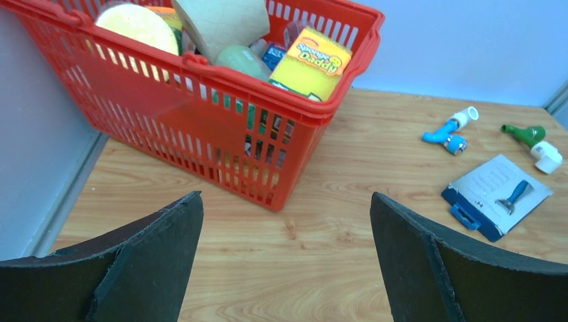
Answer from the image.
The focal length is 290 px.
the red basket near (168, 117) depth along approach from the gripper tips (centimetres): 21.1
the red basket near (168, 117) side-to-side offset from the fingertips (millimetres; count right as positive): -162
